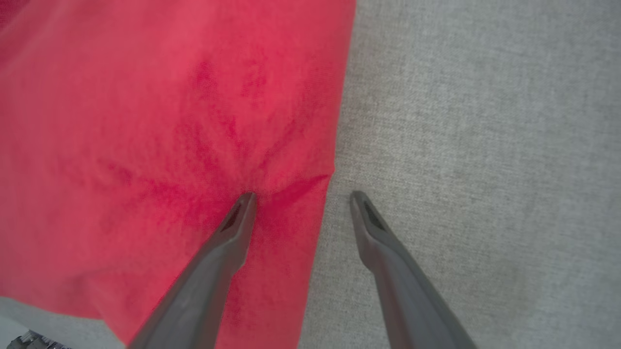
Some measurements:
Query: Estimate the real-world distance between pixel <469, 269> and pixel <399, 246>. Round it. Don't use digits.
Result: two inches
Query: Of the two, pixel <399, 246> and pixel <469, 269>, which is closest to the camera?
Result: pixel <399, 246>
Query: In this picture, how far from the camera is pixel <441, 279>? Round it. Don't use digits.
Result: four inches
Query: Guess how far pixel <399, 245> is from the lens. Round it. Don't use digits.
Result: three inches
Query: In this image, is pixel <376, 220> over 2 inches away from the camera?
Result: yep
